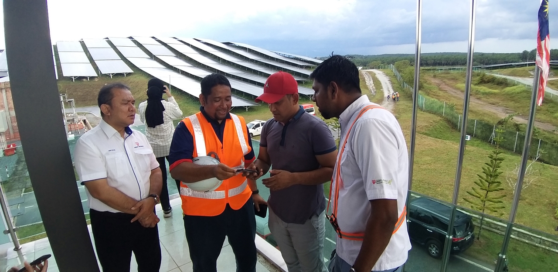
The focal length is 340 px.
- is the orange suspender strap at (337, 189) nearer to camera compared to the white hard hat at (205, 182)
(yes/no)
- Yes
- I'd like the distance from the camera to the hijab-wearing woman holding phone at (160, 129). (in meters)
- The depth is 3.213 m.
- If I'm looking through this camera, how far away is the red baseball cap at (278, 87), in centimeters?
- The red baseball cap at (278, 87) sits about 187.2 cm away.
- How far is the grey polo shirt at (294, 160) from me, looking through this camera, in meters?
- 1.878 m or so.
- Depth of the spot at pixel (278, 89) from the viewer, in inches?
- Approximately 73.7 in.
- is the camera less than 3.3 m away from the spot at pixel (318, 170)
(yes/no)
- Yes
